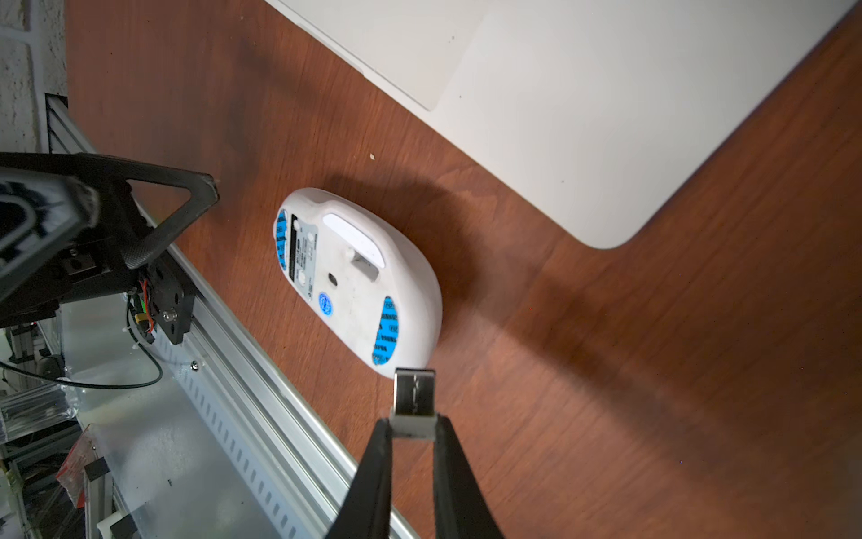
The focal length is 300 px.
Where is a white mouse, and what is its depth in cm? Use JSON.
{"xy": [360, 274], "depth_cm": 12.7}
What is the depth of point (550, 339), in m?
0.126
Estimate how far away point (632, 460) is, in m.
0.116
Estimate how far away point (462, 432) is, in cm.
15.4
